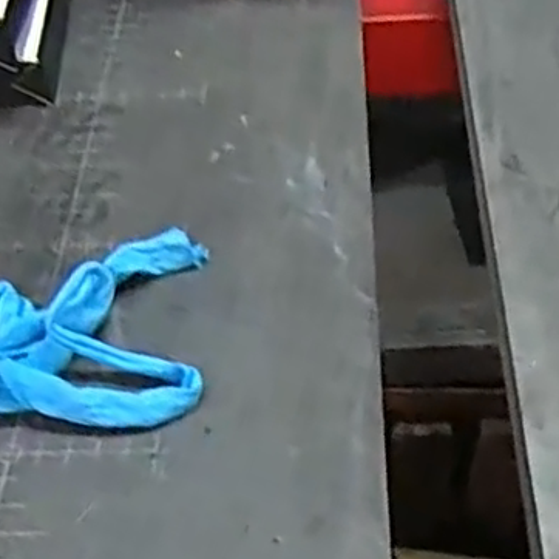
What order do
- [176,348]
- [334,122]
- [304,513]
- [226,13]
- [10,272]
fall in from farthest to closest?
1. [226,13]
2. [334,122]
3. [10,272]
4. [176,348]
5. [304,513]

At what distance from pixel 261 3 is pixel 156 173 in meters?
0.142

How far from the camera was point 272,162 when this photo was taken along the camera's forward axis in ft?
1.333

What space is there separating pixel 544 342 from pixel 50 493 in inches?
6.92

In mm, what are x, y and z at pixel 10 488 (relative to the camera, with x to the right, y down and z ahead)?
(-89, 69, 304)

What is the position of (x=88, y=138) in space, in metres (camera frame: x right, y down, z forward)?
(-0.087, -0.064, 0.426)

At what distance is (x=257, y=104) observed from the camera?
43.4cm

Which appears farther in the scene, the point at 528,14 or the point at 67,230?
the point at 528,14

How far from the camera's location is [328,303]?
345 millimetres

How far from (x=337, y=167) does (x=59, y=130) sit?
0.432 feet

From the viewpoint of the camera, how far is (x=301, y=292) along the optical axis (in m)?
0.350

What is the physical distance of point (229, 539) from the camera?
0.931 feet

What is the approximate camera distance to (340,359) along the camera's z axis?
1.072ft

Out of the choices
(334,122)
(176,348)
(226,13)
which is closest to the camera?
(176,348)

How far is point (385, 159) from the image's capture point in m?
0.635

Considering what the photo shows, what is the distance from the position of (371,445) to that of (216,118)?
0.614 ft

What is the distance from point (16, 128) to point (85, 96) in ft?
0.119

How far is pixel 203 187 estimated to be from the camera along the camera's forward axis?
397mm

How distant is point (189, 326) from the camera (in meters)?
0.344

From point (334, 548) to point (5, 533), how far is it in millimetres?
105

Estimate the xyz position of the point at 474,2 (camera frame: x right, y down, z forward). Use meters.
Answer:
(0.098, -0.138, 0.471)

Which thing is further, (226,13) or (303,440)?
(226,13)

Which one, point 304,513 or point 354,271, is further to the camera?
point 354,271
